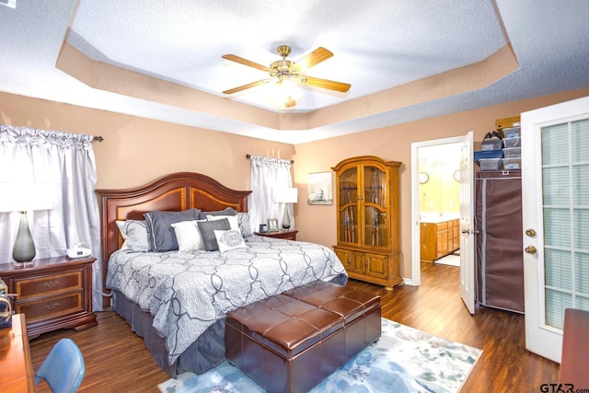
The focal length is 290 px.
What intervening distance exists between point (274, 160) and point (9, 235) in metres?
3.60

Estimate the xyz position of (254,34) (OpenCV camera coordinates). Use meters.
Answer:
(-0.33, -1.33, 2.35)

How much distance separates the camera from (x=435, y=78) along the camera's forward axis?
3.20 meters

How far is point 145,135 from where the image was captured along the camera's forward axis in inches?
146

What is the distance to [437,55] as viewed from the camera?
2707mm

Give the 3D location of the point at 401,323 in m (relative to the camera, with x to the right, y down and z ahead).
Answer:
(1.11, 1.31, 2.95)

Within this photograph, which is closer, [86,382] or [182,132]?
[86,382]

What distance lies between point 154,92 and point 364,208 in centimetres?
318

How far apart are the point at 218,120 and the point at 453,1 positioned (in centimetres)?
288

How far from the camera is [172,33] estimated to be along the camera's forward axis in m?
2.29

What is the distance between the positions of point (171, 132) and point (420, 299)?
3.96 m

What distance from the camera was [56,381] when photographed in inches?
42.9

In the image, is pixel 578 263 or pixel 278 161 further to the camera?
pixel 278 161

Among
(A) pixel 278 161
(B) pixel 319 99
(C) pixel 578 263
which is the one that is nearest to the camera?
(C) pixel 578 263

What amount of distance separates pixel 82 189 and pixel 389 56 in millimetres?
3516

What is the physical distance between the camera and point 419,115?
3801mm

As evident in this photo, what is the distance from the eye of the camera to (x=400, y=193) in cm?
425

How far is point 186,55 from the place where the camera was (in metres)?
2.67

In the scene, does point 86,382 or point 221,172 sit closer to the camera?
point 86,382

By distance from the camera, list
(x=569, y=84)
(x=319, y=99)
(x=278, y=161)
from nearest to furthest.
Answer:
(x=569, y=84) < (x=319, y=99) < (x=278, y=161)

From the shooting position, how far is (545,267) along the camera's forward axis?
2.34 m

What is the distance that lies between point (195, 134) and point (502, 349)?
4.28 meters

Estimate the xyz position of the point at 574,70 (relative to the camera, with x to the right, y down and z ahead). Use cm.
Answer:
(247, -111, 252)
